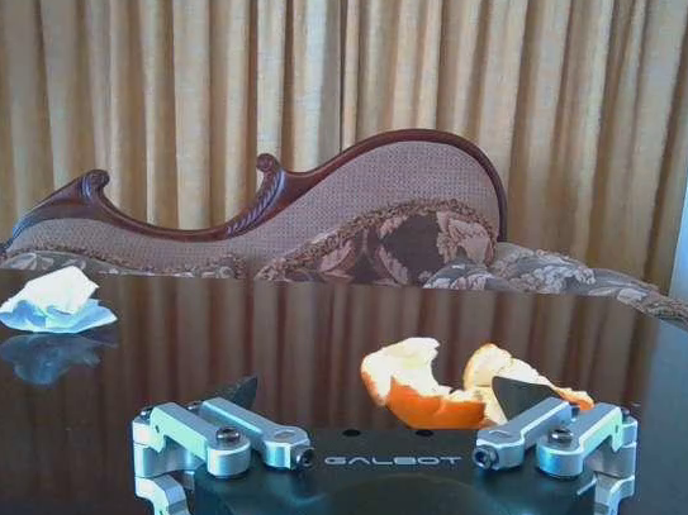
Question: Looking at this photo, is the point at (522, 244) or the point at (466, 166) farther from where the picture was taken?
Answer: The point at (522, 244), I'd say.

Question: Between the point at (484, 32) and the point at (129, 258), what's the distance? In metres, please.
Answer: They're about 1.68 m apart.

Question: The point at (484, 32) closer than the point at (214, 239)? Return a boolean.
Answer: false

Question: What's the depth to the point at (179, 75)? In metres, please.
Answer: About 2.08 m from the camera.

